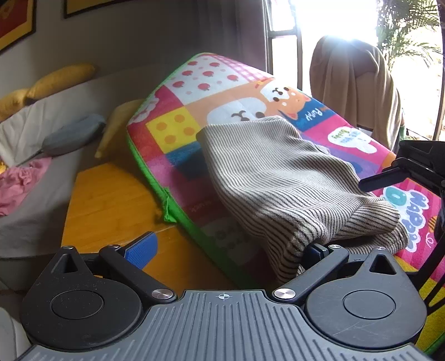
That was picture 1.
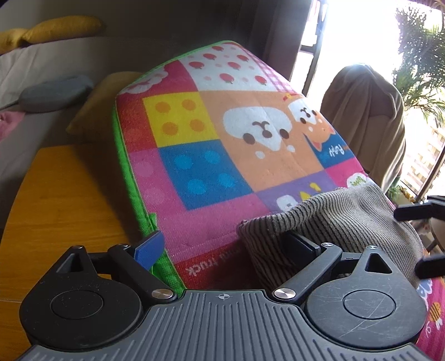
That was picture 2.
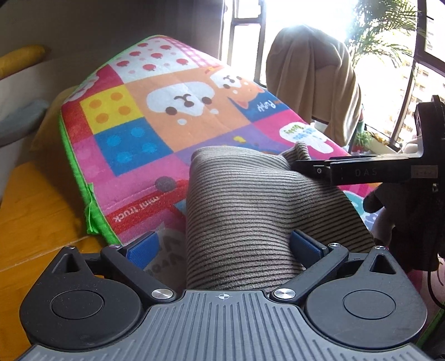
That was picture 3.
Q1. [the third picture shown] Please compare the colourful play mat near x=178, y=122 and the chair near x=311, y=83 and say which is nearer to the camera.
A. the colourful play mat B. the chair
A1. A

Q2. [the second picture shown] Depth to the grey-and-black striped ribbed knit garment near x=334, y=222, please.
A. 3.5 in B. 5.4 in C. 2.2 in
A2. B

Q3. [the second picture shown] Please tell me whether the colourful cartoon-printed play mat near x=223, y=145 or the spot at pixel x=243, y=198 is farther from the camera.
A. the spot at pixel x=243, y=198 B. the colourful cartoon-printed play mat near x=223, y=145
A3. B

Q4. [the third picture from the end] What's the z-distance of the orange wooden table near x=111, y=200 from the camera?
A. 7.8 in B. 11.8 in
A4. B

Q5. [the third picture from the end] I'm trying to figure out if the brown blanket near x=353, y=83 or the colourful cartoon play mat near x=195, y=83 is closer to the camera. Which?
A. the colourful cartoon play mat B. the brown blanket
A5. A

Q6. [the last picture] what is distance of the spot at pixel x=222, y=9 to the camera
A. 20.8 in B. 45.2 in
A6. A

